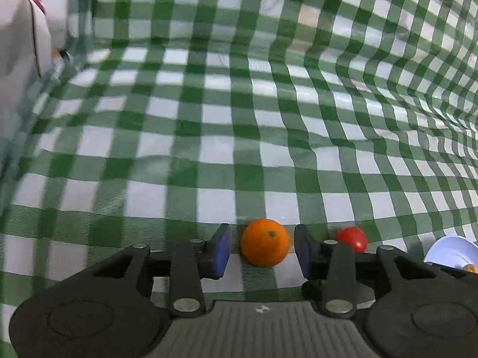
### open gripper how much for the orange located at (264, 242)?
A: 107 millimeters B: 63 millimeters C: 38 millimeters
C: 38 millimeters

### The checked cloth located at (324, 83) — depth?
A: 388 millimeters B: 777 millimeters
A: 388 millimeters

### Which is closer: the red tomato located at (351, 235), the orange located at (264, 242)?
A: the red tomato B: the orange
B: the orange

### Distance of the red tomato located at (351, 235) relative to the light blue plate located at (454, 251)?
A: 168 millimeters B: 430 millimeters C: 269 millimeters D: 105 millimeters
A: 168 millimeters

### Let me check the distance from the checked cloth located at (324, 83) to the orange located at (264, 242).
A: 811 millimeters B: 291 millimeters C: 485 millimeters D: 1355 millimeters
B: 291 millimeters

### Could you estimate how far the light blue plate located at (454, 251) is from the camera?
A: 248 millimeters B: 433 millimeters
A: 248 millimeters

